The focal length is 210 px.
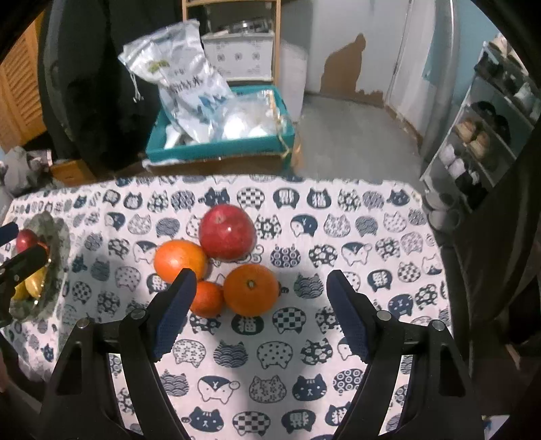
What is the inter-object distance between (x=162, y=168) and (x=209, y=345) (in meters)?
0.407

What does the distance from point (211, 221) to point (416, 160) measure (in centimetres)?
130.4

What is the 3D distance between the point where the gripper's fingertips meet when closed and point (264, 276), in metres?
0.092

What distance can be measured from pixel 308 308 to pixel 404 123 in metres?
1.636

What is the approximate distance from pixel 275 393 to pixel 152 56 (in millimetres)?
643

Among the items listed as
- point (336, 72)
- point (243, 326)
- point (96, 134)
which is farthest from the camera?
point (336, 72)

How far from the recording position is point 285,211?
0.304 meters

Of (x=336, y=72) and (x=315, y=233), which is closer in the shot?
(x=315, y=233)

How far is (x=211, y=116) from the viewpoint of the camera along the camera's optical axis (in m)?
0.456

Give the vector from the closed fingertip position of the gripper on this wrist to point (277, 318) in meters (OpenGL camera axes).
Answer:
(0.018, -0.085, -0.106)

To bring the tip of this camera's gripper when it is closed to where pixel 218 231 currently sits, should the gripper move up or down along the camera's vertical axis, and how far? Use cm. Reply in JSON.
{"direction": "up", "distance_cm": 2.3}

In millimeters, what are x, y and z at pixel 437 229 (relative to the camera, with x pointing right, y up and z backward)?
(781, -47, -683)

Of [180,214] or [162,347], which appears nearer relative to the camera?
[162,347]

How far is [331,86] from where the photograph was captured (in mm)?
1272

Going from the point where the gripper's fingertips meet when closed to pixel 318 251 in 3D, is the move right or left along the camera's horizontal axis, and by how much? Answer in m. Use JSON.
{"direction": "right", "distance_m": 0.078}

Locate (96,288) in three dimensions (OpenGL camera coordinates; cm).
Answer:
(-24.1, -10.2, -22.1)

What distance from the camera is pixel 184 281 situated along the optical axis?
96mm

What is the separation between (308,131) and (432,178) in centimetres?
74.5

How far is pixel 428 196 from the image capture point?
77.6 cm

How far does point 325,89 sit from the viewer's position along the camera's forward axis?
1302 mm

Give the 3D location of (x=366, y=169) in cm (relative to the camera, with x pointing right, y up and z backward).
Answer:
(51.3, 24.4, -91.1)

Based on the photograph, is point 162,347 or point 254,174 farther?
point 254,174

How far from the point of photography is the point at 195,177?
1.055 ft

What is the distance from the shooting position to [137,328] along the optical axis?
0.202 ft

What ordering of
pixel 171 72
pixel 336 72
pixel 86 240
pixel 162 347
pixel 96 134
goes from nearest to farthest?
pixel 162 347, pixel 86 240, pixel 171 72, pixel 96 134, pixel 336 72

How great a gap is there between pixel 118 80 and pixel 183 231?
0.527 m

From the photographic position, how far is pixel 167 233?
289 mm
